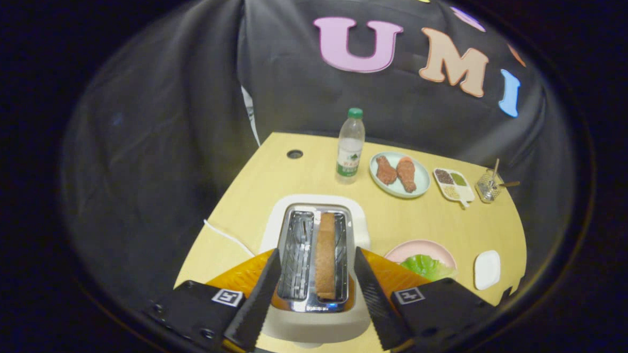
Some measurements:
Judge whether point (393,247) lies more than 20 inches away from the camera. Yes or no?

No

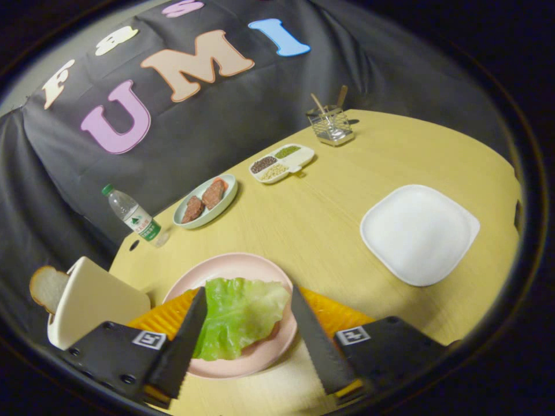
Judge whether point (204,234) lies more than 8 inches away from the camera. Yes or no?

Yes

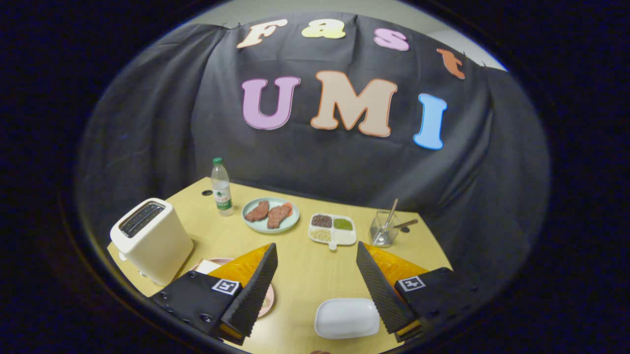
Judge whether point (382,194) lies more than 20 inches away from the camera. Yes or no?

Yes

